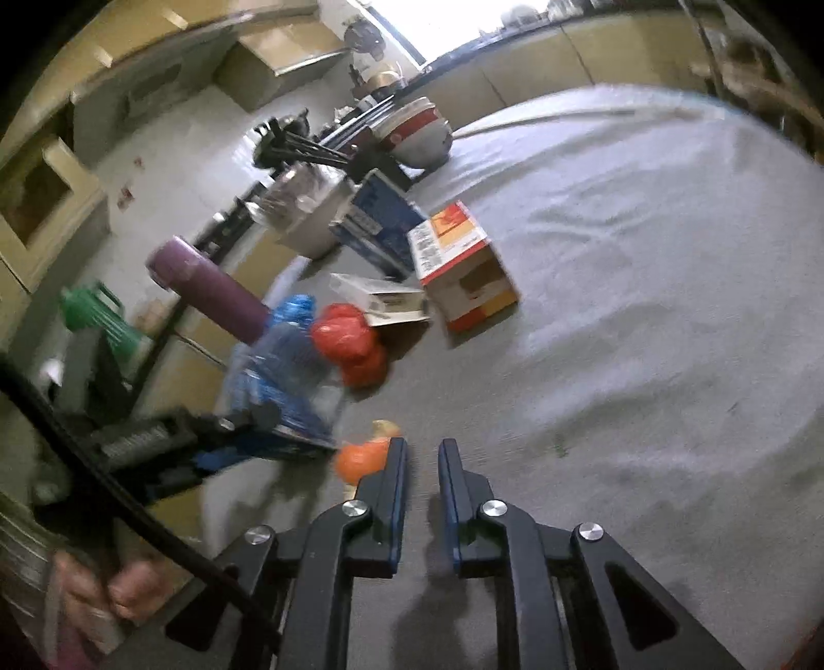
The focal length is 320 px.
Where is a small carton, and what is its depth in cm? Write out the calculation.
Location: (459, 270)
Opposite edges: (423, 287), (491, 248)
Size in pixels = √((491 − 423)² + (287 − 248)²) = 78 px
Actual size ≈ 4.4 cm
Depth = focal length × actual size / size in pixels = 320 × 4.4 / 78 = 18.1 cm
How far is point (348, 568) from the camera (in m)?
0.064
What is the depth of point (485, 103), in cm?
102.5
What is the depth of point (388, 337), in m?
0.249
